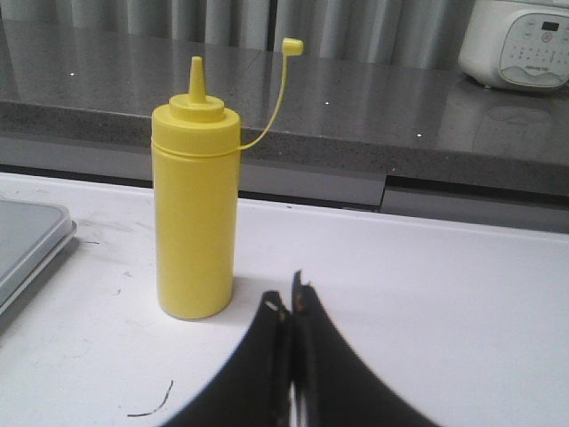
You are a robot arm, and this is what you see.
**Which is closest to the camera between the white appliance @ (520, 43) and the bottle @ (194, 214)? Tell me briefly.**
The bottle, by the look of it.

**Which is closest to the camera between the surface at (425, 43) and the surface at (76, 277)? Tell me briefly.**
The surface at (76, 277), by the look of it.

**Which is closest to the camera between the surface at (504, 254) and the surface at (59, 264)? Tell me briefly.**
The surface at (59, 264), by the look of it.

**Which is closest to the camera between the surface at (431, 326) and the surface at (139, 151)? Tell me briefly.**
The surface at (431, 326), by the look of it.

**What distance is there between the surface at (59, 264) and the white appliance @ (520, 43)? No need to be exact. Tell me briefly.**
roughly 81 centimetres

**Estimate the camera's range to the surface at (427, 399). No need to be exact. Tell me briefly.**
I'd estimate 31 centimetres.

